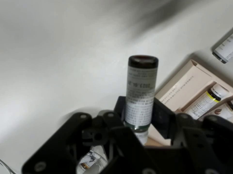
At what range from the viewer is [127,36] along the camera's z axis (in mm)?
272

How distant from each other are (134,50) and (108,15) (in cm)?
6.7

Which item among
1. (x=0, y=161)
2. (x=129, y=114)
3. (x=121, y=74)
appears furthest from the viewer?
(x=0, y=161)

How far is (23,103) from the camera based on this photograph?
1.206 ft

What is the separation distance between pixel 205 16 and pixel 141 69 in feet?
0.565

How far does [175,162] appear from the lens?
3.49 inches

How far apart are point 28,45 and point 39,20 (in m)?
0.051

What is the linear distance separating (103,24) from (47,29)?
90 mm

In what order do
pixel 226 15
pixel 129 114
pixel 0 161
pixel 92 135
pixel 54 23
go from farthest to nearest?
pixel 0 161, pixel 54 23, pixel 226 15, pixel 129 114, pixel 92 135

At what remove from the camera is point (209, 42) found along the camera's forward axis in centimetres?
26.6

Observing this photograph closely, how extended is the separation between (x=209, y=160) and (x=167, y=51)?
0.221 m

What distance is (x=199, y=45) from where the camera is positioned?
0.885 ft

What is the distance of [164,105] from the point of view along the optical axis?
0.492ft

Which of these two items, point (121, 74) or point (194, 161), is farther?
point (121, 74)

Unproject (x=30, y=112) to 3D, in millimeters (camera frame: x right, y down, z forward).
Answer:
(-188, 57, 379)

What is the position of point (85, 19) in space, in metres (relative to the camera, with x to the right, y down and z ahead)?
(-0.047, -0.101, 0.265)

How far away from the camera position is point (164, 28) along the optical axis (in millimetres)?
261

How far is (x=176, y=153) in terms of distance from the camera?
3.72 inches

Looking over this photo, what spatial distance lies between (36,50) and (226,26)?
0.291 meters

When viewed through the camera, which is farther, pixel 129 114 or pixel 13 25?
pixel 13 25

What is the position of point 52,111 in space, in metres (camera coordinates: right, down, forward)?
(-0.137, 0.053, 0.371)

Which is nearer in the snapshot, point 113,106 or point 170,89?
point 170,89

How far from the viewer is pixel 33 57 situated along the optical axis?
1.007 ft
